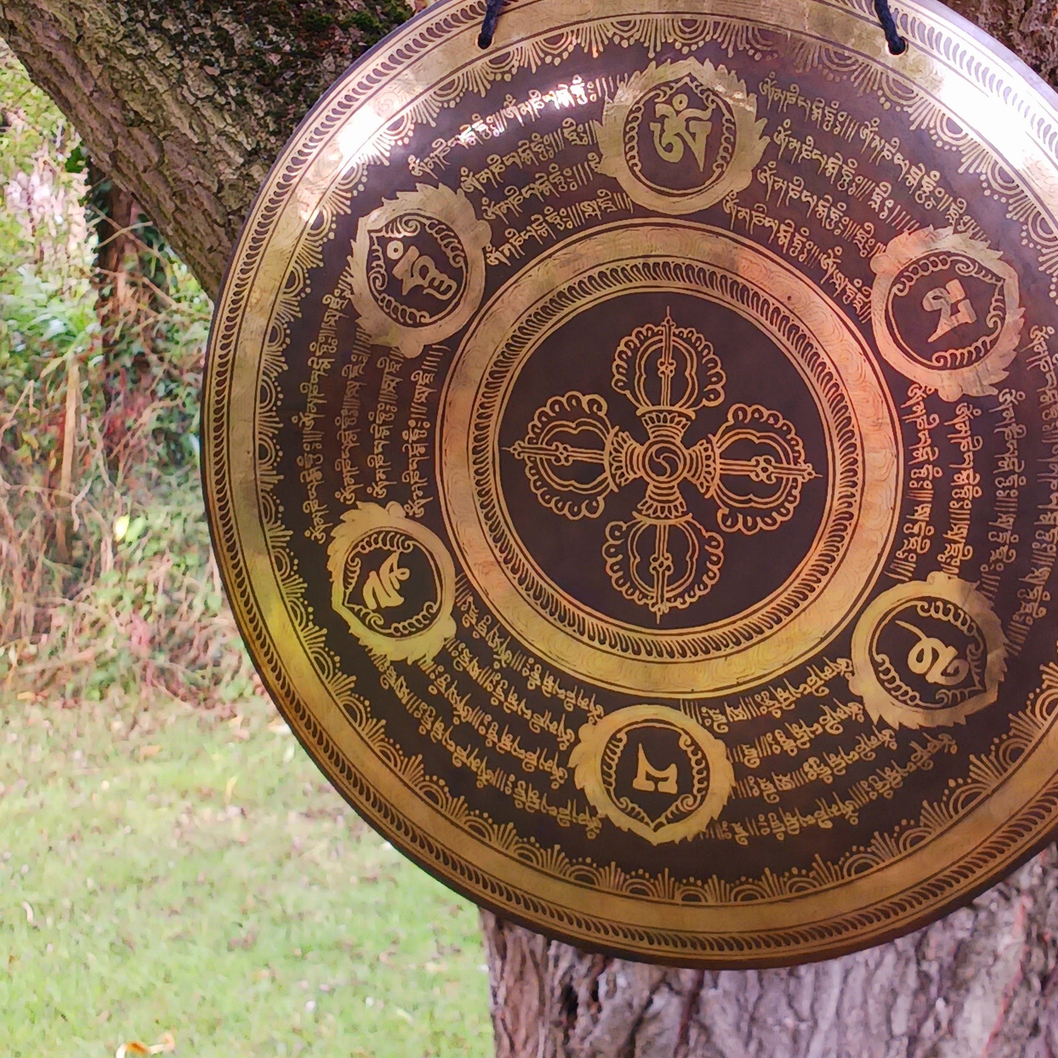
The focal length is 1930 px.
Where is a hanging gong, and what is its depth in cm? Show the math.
Position in the image: (704, 452)
Edge pixels: (423, 15), (986, 881)
Span in the image = sqrt((986 - 423)**2 + (881 - 15)**2) = 1033 px
Real span ~ 50.0 cm
Distance from the camera = focal length * real span / span in the image = 1930 * 50.0 / 1033 = 93.4 cm
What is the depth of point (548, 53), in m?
0.956
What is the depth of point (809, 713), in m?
0.924
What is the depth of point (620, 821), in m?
0.947
